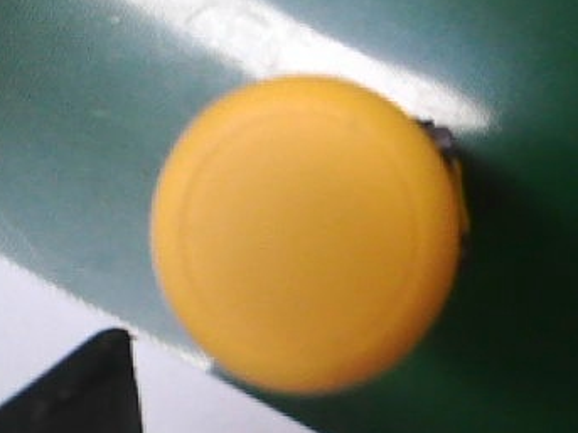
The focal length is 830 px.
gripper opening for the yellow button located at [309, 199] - 1.4 in
